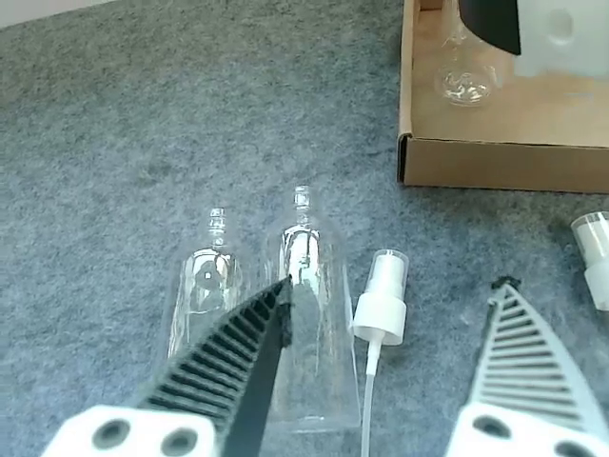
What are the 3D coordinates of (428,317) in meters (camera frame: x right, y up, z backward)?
(0.058, -0.042, -0.202)

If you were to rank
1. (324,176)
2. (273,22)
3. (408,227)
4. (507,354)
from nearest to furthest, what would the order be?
1. (507,354)
2. (408,227)
3. (324,176)
4. (273,22)

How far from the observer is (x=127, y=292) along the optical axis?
23.3 cm

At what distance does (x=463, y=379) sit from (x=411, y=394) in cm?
2.4

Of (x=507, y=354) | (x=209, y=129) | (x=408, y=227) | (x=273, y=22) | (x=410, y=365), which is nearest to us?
(x=507, y=354)

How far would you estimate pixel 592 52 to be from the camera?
121mm

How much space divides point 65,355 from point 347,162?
0.602ft

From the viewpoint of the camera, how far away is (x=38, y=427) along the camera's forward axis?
0.675ft

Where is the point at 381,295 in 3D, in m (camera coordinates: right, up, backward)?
(0.034, -0.030, -0.192)

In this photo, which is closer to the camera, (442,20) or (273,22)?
(442,20)

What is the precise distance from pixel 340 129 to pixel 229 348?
187mm

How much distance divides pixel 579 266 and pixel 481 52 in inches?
5.83

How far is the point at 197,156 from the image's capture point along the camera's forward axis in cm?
27.1

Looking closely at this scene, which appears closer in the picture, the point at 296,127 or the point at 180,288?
the point at 180,288

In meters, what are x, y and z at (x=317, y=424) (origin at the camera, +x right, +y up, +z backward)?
(0.005, -0.084, -0.186)

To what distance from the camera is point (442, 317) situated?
201 millimetres

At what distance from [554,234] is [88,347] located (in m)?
0.240

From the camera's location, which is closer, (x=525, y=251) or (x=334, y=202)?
(x=525, y=251)

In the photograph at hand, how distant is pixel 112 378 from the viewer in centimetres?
21.2

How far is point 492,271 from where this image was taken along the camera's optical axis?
20.8 cm

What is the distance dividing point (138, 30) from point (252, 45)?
0.101m

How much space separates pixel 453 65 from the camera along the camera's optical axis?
27.1 cm

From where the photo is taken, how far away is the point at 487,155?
0.202m
